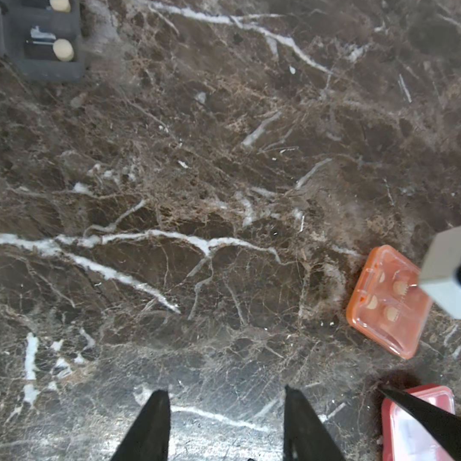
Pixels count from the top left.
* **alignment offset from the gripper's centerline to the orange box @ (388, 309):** Right 131 millimetres; down 60 millimetres
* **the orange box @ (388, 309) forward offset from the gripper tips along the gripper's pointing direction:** 123 millimetres
